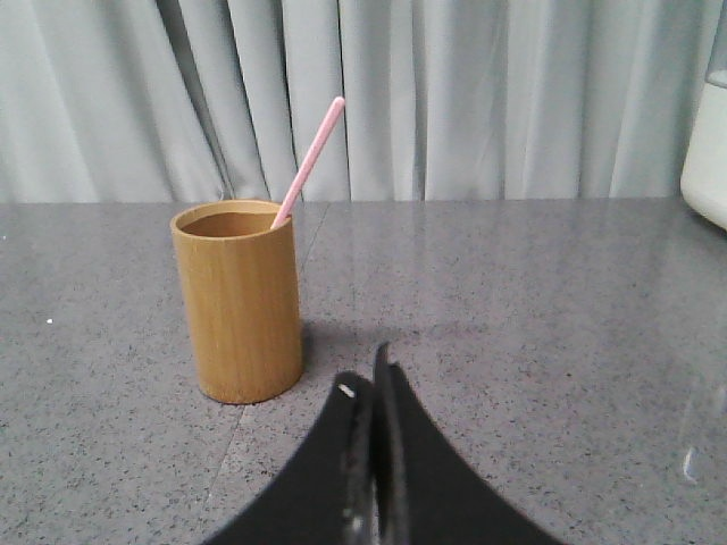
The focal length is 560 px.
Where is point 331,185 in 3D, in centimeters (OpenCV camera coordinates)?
(-4.2, -10.8, 81.5)

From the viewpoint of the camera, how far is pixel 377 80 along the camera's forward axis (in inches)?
29.73

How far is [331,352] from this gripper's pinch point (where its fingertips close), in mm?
350

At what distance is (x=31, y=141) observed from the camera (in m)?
0.83

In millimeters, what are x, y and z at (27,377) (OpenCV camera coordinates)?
(-263, 93, 447)

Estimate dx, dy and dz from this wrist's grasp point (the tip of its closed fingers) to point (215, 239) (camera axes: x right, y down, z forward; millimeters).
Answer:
(-94, -45, 235)

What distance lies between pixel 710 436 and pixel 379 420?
14.05 inches

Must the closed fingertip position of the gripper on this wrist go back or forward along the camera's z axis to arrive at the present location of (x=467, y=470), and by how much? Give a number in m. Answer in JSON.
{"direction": "back", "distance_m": 0.039}

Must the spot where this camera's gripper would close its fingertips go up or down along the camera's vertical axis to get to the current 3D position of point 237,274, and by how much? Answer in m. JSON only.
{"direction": "up", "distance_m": 0.022}

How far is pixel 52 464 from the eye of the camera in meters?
0.36

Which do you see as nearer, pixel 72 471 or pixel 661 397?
pixel 72 471

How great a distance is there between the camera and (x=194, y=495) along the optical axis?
13.09 inches

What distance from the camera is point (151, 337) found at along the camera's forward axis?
493mm

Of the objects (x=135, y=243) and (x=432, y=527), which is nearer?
(x=432, y=527)

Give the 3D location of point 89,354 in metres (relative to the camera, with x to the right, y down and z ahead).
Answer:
(-0.227, 0.080, 0.474)

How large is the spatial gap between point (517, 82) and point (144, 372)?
58.0 centimetres

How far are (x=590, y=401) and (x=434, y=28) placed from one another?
0.51m

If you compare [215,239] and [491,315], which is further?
[491,315]

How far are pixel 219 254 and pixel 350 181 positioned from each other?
476mm

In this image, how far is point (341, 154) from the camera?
2.599 ft

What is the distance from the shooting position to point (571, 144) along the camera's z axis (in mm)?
761

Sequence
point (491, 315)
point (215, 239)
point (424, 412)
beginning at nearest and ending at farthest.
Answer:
point (424, 412) → point (215, 239) → point (491, 315)

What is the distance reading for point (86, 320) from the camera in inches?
20.75

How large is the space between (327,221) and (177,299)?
0.25m

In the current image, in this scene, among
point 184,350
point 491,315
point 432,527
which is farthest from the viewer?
point 491,315

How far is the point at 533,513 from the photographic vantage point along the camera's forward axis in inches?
12.27

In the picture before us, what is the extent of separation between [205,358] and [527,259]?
0.37 m
